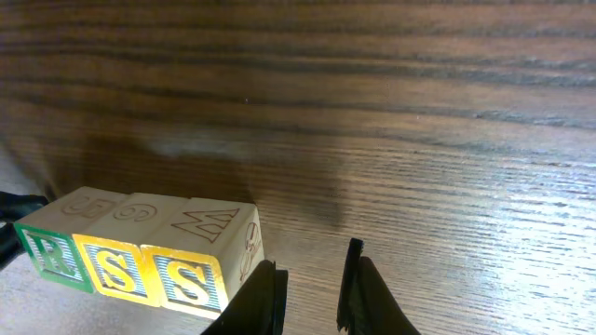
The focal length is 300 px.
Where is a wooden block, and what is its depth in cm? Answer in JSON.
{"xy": [203, 254], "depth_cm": 9.5}
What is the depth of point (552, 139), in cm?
8.0
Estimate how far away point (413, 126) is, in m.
0.09
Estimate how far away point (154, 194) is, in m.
0.13
